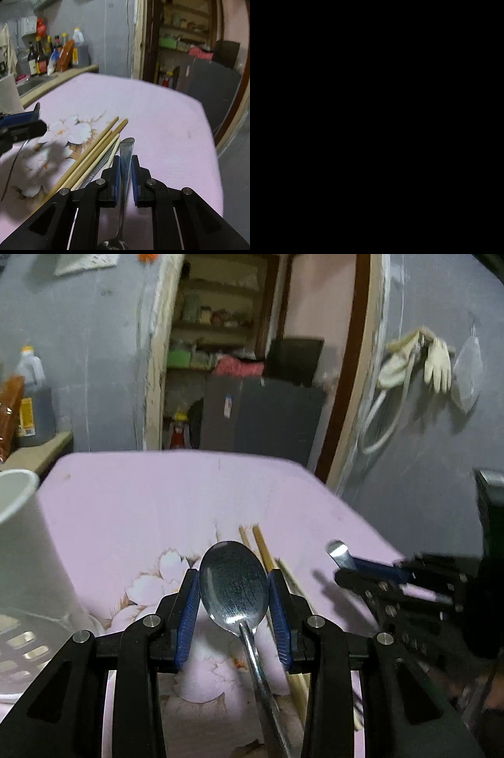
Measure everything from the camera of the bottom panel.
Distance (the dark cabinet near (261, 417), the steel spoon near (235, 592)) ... 105.7 cm
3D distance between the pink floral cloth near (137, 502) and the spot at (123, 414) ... 39.9 cm
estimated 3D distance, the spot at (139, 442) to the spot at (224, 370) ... 118.3 cm
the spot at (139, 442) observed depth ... 58.7 cm
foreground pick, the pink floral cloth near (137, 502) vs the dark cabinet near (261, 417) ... the pink floral cloth
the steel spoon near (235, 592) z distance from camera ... 10.7 cm
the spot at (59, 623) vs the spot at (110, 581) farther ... the spot at (110, 581)
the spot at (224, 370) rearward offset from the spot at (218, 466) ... 108.7 cm
